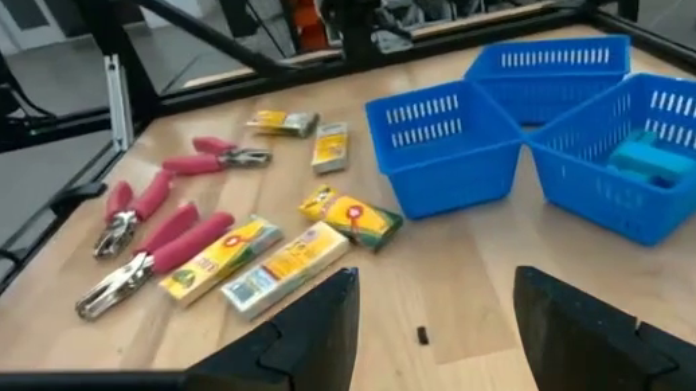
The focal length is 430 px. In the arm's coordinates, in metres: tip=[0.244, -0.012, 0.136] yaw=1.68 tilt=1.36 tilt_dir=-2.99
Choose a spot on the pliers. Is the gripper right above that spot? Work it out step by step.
Pliers: pixel (164, 227)
Spot straight below the gripper: below the image
Gap right in the image: about -0.257 m
Gap up in the image: about 0.245 m
Image right, in the arm's axes = (cos(yaw), sin(yaw)) = (cos(1.68), sin(1.68)) = (-0.109, 0.994)
Image up, in the arm's axes = (-sin(yaw), cos(yaw)) = (-0.994, -0.109)
Move = gap right * image right + gap up * image up = -0.257 * (-0.109, 0.994) + 0.245 * (-0.994, -0.109) = (-0.216, -0.282) m
Target = tip + move = (0.244, -0.012) + (-0.216, -0.282) = (0.028, -0.294) m
Length of the move = sqrt((-0.216)^2 + (-0.282)^2) = 0.355 m
Lined up (within 0.02 m)? 0.355 >= 0.02, so no
